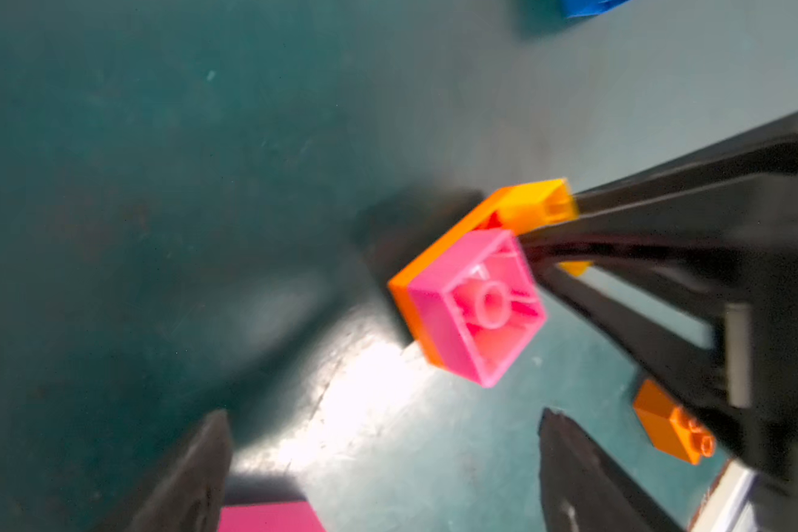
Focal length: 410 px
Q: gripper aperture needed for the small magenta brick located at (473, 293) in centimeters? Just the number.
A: 3.8
